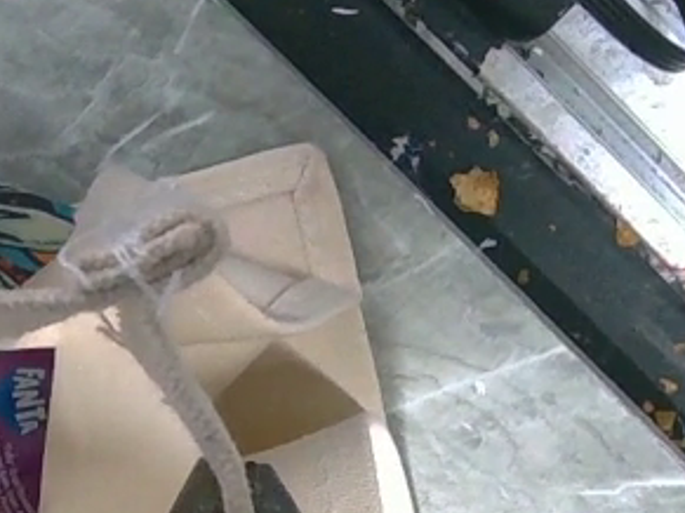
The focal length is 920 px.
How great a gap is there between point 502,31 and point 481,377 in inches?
3.68

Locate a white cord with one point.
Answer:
(201, 417)

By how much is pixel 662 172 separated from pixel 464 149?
2.13 inches

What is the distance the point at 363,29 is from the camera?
0.901ft

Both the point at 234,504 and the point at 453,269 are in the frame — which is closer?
the point at 234,504

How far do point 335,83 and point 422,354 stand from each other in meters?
0.083

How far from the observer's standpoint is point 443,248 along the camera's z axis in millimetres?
263

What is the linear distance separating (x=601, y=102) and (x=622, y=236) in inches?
1.63

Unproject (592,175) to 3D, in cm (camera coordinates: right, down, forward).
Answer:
(6.5, -2.1, 25.5)

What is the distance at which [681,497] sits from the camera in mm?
262

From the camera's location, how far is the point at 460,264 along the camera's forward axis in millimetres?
263

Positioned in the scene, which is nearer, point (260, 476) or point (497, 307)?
point (260, 476)

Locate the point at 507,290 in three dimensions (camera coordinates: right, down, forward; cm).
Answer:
(4.5, 1.0, 26.2)

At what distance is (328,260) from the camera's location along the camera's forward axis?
0.262 m

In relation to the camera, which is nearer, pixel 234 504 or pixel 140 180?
pixel 234 504

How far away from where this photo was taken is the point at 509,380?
26.6cm

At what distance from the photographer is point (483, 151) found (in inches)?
10.81

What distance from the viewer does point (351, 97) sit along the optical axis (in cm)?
27.7
